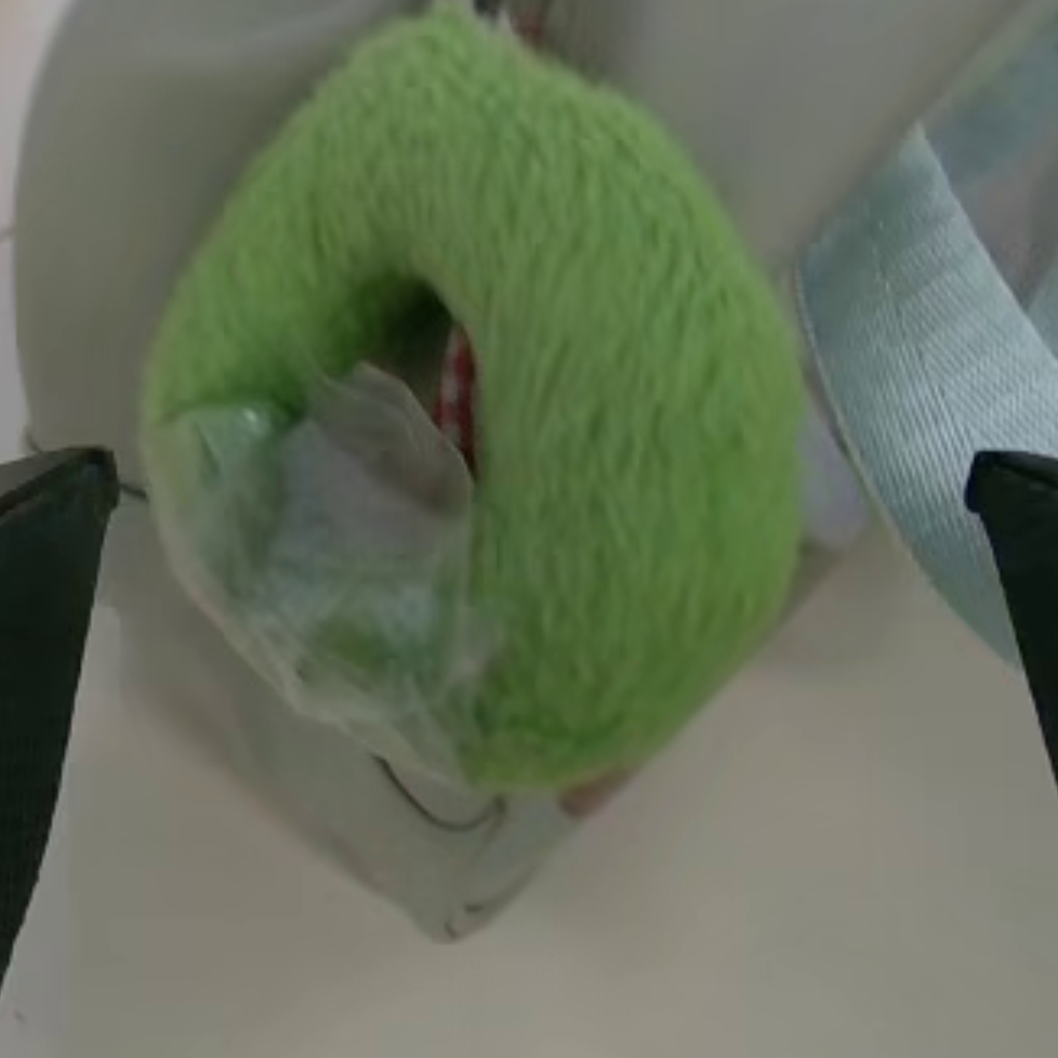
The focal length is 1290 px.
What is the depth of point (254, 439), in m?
0.099
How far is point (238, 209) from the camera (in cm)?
10.5
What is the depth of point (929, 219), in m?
0.120
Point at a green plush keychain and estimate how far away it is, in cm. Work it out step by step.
Pixel: (455, 173)
Endpoints: (227, 207), (751, 643)
Apparent size = √((751 − 227)² + (643 − 207)²) = 682 px
True size ≈ 5.3 cm
Depth = focal length × true size / apparent size = 1290 × 5.3 / 682 = 10.0 cm
